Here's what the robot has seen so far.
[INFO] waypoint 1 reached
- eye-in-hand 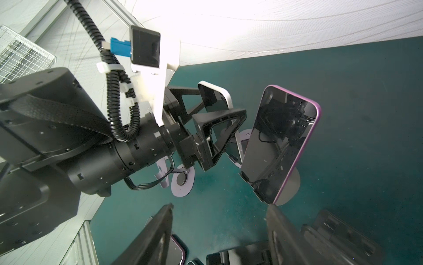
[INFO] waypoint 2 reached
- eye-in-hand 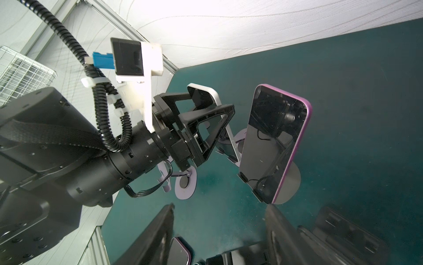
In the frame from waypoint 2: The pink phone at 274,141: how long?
15 cm
